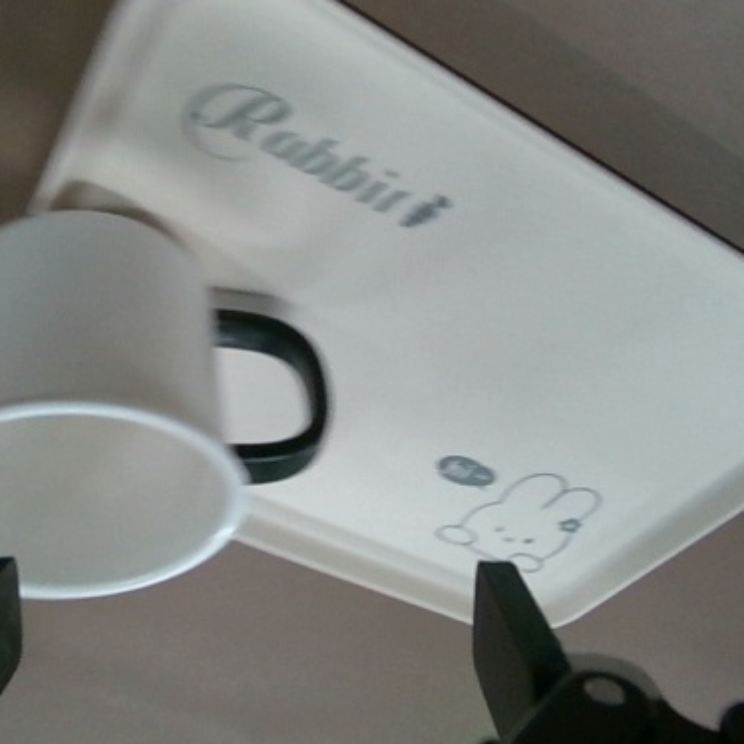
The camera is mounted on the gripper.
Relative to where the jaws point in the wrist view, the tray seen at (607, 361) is 0.03 meters up.
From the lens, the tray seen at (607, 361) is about 0.29 meters away.
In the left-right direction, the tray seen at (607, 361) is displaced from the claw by 0.13 meters right.
